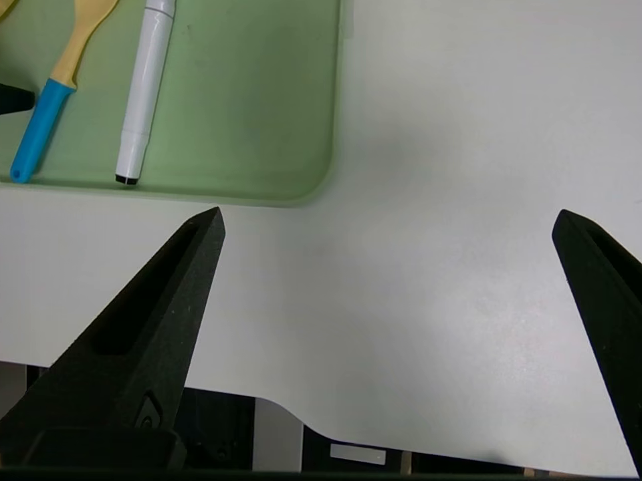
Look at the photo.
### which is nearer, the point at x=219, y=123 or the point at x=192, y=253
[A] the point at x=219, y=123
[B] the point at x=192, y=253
B

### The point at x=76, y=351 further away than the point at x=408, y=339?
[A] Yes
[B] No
B

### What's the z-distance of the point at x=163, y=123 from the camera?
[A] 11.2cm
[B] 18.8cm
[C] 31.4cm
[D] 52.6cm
C

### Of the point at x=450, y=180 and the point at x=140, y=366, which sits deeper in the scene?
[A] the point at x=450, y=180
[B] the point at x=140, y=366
A

